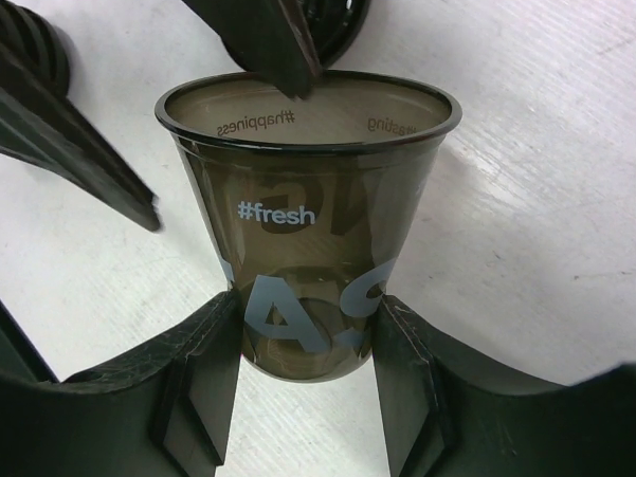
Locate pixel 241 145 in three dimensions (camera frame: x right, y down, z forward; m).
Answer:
(-0.016, -0.020, 0.088)

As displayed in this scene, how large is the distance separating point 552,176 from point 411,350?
0.464ft

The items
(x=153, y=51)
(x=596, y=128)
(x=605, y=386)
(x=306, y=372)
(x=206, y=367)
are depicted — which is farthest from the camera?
(x=153, y=51)

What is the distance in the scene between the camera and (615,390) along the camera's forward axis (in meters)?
0.036

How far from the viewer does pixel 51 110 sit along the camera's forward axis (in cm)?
8.2

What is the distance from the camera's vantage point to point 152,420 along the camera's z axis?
64 millimetres

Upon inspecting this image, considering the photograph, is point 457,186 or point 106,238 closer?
point 457,186

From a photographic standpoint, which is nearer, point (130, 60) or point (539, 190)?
point (539, 190)

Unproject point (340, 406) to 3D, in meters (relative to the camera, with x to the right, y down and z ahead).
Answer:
(0.012, 0.093, 0.230)

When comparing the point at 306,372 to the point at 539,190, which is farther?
the point at 539,190

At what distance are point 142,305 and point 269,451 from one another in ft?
0.415

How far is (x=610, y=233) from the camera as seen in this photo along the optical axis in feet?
0.598

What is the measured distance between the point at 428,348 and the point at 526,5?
181 millimetres

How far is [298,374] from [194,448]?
5.4cm

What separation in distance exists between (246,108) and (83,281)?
0.735 feet

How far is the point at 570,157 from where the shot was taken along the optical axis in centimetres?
18.7

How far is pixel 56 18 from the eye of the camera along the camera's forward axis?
1.008 feet

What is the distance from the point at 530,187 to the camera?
0.634 feet

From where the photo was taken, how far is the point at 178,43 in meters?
0.266

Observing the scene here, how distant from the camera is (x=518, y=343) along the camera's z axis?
19.6 cm

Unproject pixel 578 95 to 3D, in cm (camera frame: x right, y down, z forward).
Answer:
(11.6, -6.4, 18.6)

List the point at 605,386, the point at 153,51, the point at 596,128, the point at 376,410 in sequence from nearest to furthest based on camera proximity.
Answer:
the point at 605,386
the point at 596,128
the point at 376,410
the point at 153,51

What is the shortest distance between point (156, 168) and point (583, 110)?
24.3 cm
